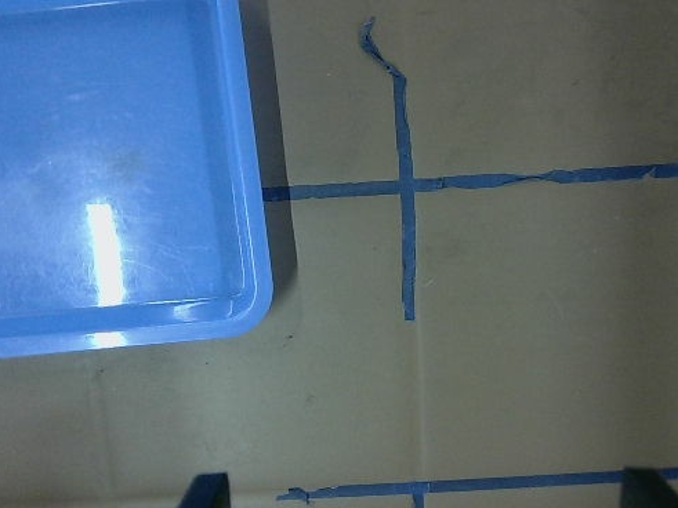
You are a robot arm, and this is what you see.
Query: Camera distance of the spot at pixel (525,191)? Use m.
Result: 0.463 metres
Query: In the actual world, the spot at pixel (55,308) is how far from the spot at pixel (656,210)? Use m.
Result: 0.454 metres
Query: For this image, determine the depth of the spot at pixel (434,192). Use m.
Result: 0.466 metres
